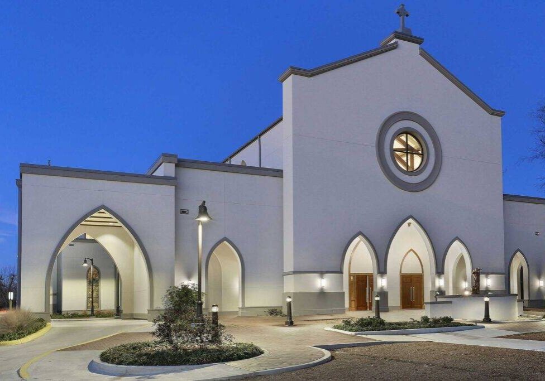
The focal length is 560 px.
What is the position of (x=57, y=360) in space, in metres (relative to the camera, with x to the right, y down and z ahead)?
(-4.91, 3.87, 12.84)

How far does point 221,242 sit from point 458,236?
12.8 meters

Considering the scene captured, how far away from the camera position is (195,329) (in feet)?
40.9

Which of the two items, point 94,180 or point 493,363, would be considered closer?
point 493,363

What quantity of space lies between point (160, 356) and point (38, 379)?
2321 mm

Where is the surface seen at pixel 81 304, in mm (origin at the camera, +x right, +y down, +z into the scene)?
(-11797, 7047, 34844)

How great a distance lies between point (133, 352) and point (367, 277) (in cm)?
1909

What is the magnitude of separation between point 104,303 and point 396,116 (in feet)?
67.4

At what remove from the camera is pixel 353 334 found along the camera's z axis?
17.0 m

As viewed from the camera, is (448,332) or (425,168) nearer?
(448,332)

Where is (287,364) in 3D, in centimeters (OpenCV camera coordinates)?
(31, 354, 1145)

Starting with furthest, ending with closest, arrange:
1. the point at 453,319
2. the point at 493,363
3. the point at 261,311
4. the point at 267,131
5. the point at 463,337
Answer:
the point at 267,131 → the point at 261,311 → the point at 453,319 → the point at 463,337 → the point at 493,363

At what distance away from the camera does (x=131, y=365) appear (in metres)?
11.2

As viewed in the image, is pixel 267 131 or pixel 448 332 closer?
pixel 448 332

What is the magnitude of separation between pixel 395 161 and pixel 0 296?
155 ft

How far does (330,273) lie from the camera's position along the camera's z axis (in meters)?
25.8

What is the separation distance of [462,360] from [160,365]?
631cm

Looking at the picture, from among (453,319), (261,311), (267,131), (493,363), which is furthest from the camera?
(267,131)

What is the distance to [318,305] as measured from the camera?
2531 centimetres

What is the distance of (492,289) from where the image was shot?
99.5ft

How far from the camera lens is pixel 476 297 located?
75.0 ft

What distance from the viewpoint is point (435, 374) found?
10.5 metres

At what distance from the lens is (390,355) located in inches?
511
